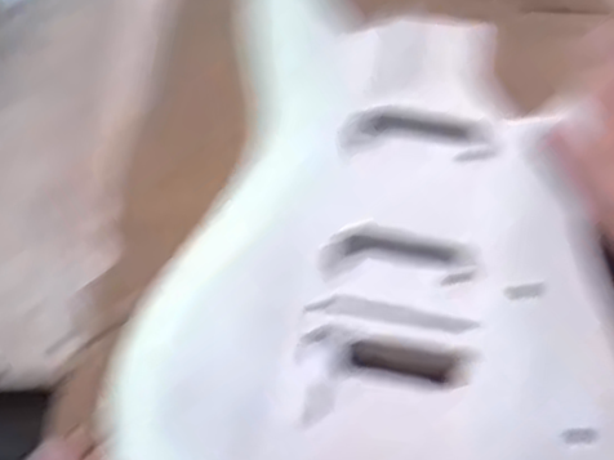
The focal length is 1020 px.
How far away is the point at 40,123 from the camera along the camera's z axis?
788mm

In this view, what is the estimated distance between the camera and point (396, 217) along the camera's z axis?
0.633m

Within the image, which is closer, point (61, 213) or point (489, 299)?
point (489, 299)

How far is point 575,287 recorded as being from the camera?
60.4cm

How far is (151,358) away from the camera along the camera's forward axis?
590 mm

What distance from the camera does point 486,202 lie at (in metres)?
0.629

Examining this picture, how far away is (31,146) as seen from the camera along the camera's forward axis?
0.786 metres

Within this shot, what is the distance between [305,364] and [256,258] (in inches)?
2.71

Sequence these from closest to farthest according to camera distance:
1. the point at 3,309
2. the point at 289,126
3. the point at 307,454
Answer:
the point at 307,454 < the point at 289,126 < the point at 3,309

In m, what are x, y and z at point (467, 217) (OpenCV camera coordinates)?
(0.098, -0.008, 0.627)

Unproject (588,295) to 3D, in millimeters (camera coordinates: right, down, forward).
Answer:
(166, 39, 605)

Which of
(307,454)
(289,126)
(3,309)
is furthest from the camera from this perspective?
(3,309)

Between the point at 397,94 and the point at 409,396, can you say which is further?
the point at 397,94

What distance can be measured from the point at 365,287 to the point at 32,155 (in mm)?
313

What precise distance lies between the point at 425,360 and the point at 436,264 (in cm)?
6.0

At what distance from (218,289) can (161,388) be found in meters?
0.066

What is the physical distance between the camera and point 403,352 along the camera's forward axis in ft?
1.975

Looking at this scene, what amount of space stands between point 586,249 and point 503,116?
10.2 centimetres

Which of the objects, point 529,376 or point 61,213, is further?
point 61,213

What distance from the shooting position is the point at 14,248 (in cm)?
77.2

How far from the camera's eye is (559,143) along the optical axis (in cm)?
64.3

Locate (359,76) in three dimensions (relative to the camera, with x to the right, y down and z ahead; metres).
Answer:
(0.034, -0.100, 0.664)

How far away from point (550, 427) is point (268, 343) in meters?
0.167
